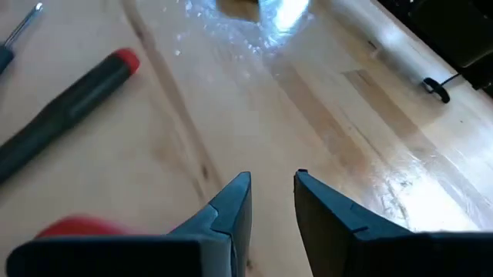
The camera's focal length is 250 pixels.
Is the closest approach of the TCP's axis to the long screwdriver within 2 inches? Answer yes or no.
no

